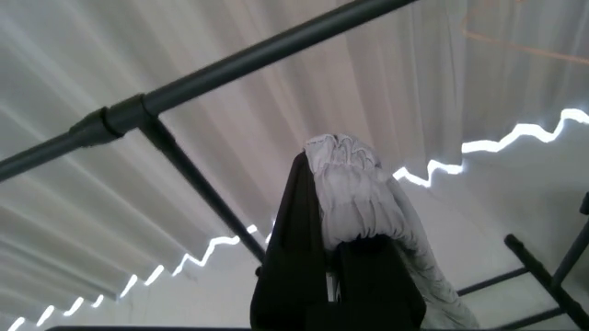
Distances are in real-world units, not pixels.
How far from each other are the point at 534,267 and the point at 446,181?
48.1cm

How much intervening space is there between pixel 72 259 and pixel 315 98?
1362 millimetres

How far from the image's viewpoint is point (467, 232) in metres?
1.237

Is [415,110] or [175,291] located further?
[175,291]

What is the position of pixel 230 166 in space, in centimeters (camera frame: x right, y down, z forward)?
(-27.1, -0.1, 126.9)

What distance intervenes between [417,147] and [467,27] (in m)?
0.518

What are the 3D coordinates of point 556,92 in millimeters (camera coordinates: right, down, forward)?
(1129, -324, 1278)

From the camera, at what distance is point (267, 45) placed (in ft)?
0.859

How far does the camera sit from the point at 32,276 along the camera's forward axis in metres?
1.412

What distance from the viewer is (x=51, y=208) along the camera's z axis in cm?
118.0

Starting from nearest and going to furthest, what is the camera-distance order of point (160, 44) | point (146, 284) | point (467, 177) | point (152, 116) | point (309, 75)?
point (152, 116) < point (160, 44) < point (309, 75) < point (467, 177) < point (146, 284)

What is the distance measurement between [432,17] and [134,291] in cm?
187.5

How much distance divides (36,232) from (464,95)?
1870mm

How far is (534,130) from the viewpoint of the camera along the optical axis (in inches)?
55.84

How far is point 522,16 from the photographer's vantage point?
1.025m

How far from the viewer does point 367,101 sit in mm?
1178

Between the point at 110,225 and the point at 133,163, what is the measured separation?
36.8 centimetres

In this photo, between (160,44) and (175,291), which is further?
(175,291)

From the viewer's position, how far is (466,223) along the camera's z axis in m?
1.262

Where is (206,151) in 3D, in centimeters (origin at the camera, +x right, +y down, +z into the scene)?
(-34.6, -6.3, 117.9)

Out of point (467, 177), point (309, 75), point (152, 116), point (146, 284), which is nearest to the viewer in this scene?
point (152, 116)

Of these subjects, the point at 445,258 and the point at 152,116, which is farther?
the point at 445,258

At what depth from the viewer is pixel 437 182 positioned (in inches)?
56.33
